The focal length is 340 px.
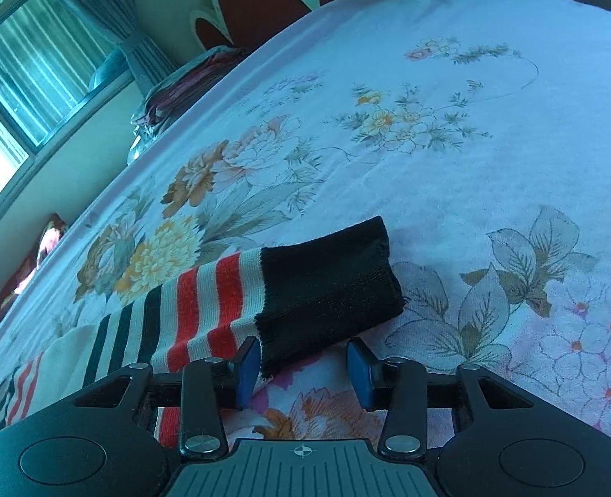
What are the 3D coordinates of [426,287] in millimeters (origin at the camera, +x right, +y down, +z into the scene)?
(56, 18, 151)

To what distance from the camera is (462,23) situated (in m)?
0.30

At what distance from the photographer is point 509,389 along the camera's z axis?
0.226 feet

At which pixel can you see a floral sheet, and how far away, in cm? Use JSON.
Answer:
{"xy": [440, 138], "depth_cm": 20.8}

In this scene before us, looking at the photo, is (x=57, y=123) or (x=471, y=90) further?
(x=57, y=123)

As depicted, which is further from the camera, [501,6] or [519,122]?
[501,6]

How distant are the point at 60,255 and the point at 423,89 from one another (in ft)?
1.85

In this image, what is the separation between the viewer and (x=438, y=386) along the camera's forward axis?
81 millimetres

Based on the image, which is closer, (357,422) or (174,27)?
(357,422)

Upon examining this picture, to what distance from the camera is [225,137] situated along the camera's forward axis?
1.219 ft

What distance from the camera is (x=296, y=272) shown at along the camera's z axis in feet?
0.55

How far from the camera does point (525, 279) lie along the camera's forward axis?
0.13m

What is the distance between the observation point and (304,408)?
14.0 cm

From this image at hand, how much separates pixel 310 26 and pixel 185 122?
0.28 metres

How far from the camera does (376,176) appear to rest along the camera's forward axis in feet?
0.70

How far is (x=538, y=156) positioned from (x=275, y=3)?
1225 mm

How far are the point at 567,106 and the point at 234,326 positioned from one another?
25.4 centimetres

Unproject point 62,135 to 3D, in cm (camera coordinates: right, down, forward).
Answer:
(-137.6, -65.9, 149.6)
